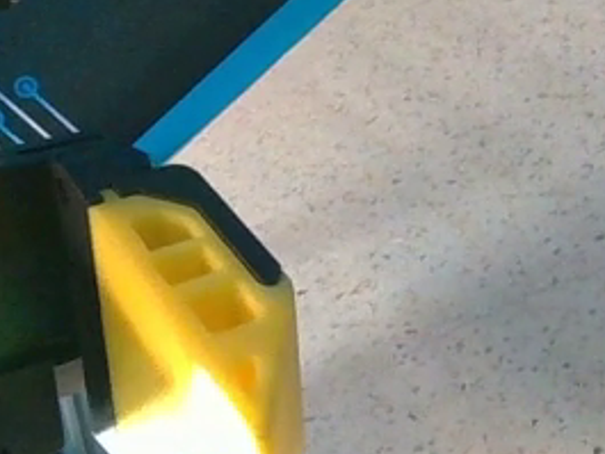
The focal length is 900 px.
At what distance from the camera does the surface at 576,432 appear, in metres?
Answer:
0.354
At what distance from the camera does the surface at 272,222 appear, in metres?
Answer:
0.536
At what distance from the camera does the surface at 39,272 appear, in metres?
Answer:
0.181
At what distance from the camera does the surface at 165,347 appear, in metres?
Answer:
0.151
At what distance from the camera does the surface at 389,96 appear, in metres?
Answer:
0.542
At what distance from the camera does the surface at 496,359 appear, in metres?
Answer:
0.392
